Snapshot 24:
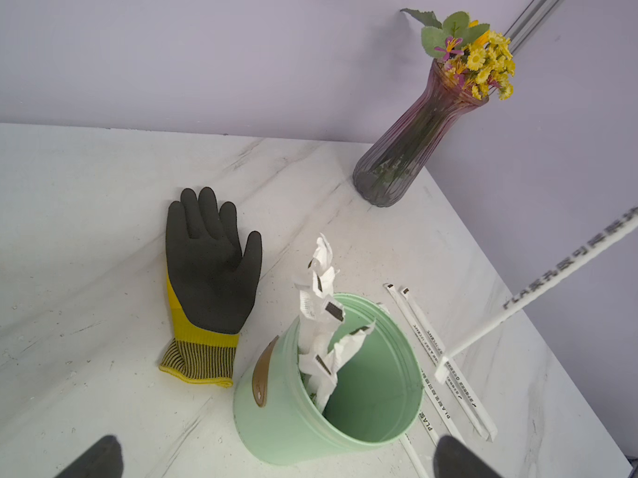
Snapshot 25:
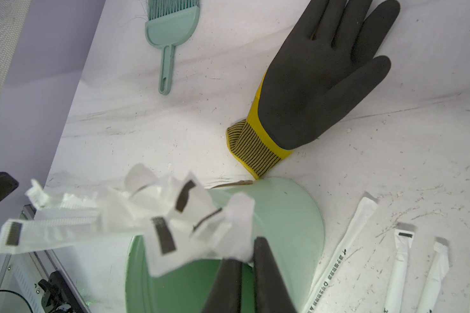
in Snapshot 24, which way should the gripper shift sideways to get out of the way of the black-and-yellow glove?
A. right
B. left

A.

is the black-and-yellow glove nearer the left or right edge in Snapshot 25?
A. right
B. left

A.

